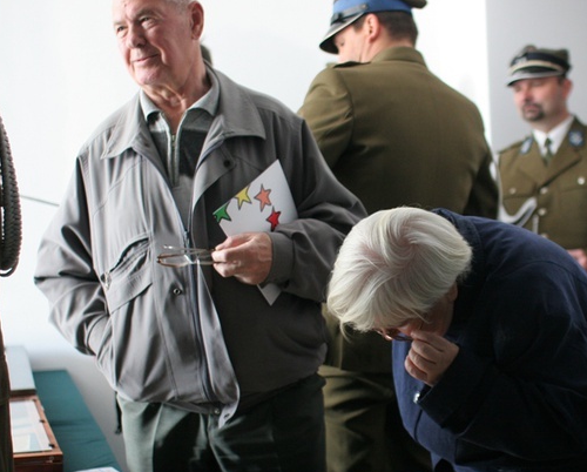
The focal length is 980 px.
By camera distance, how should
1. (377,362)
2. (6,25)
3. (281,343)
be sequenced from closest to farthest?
(281,343) < (377,362) < (6,25)

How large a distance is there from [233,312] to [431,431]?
0.51 metres

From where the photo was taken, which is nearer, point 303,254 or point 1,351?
point 1,351

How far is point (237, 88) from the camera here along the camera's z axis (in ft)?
7.70

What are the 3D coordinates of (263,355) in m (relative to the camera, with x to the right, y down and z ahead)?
(-0.07, 0.26, 2.15)

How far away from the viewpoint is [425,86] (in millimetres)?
3006

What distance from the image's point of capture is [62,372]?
4.04m

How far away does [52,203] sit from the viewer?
3.68m

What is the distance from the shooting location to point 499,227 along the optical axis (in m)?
2.03

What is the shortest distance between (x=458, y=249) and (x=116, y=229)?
0.82 meters

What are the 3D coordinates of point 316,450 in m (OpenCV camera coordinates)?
(0.05, 0.50, 2.27)

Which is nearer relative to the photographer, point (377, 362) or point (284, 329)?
point (284, 329)

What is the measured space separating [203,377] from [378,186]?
39.5 inches

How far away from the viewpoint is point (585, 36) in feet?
14.6

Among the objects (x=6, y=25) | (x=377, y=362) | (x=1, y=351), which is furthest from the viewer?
(x=6, y=25)

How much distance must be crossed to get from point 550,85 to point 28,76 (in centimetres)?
214

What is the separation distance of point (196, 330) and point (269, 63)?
229 centimetres

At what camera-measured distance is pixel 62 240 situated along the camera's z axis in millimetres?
2365

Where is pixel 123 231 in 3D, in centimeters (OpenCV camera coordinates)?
(-38, -1, 223)

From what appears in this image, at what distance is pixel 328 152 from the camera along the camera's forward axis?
283cm

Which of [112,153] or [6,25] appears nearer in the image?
[112,153]

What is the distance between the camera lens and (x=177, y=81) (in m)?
2.29

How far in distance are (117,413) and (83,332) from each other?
0.30 m
